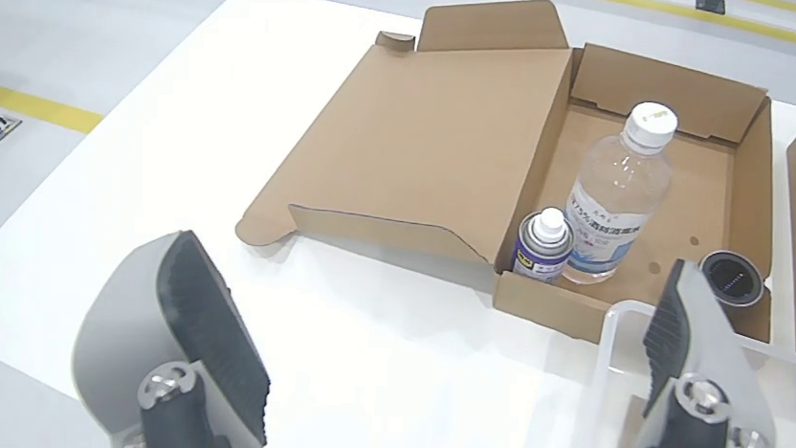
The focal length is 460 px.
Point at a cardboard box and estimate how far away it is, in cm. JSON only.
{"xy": [433, 148], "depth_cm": 47.0}
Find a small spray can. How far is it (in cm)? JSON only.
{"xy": [544, 236], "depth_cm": 33.9}
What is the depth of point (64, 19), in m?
2.035
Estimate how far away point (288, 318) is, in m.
0.416
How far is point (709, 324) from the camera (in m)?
0.100
